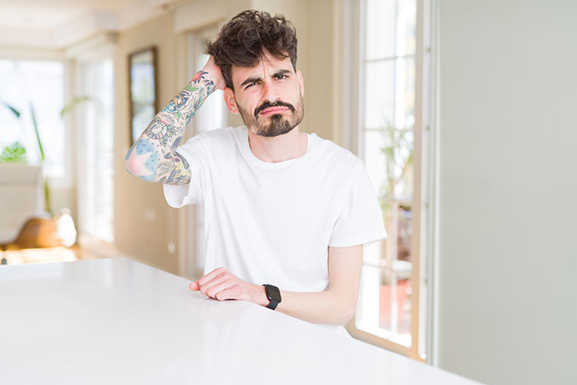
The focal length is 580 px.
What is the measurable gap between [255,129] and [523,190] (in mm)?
1319

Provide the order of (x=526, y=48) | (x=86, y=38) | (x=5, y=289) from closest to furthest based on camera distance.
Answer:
1. (x=5, y=289)
2. (x=526, y=48)
3. (x=86, y=38)

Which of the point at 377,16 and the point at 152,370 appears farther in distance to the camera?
the point at 377,16

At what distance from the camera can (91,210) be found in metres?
7.53

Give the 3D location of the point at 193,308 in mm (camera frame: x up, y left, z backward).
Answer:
(-222, 182, -1107)

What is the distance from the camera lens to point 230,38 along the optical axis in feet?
5.20

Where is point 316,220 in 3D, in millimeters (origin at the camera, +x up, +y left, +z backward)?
(-76, -78, -1593)

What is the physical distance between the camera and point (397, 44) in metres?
3.32

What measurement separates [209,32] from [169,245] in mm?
1962

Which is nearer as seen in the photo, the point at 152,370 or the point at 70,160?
the point at 152,370

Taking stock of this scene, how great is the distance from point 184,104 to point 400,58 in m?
1.87

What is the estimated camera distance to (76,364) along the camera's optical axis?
82cm

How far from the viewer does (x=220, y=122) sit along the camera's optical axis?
4.77 meters

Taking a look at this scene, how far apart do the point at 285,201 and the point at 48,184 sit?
258 inches

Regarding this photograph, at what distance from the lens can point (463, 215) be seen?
2641 millimetres

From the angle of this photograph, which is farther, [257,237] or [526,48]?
[526,48]

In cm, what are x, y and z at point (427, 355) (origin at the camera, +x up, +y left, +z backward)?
(-80, -68, -283)

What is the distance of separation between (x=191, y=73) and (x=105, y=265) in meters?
3.64

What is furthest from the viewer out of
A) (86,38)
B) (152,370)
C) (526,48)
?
(86,38)

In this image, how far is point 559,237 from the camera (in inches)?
88.2

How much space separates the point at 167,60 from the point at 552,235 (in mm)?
3972

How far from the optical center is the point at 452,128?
268 centimetres

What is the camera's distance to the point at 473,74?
256 centimetres
